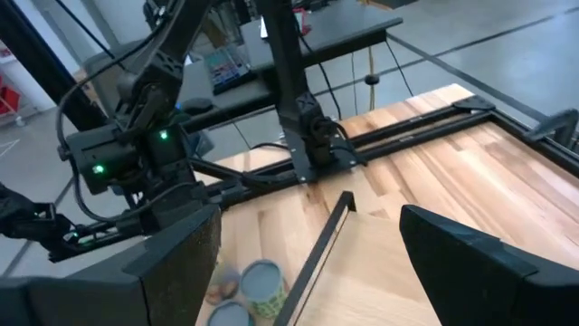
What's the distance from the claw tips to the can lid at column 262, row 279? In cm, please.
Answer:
35.2
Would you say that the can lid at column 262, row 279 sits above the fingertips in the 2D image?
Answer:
no
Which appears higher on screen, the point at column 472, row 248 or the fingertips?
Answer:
the fingertips
